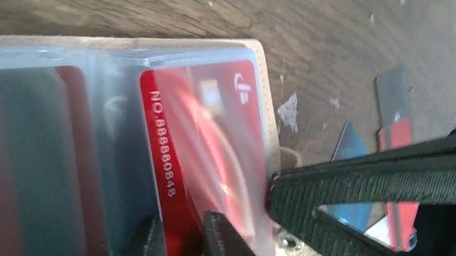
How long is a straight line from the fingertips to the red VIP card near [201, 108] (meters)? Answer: 0.040
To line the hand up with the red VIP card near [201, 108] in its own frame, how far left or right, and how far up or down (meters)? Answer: right 0.005, up 0.025
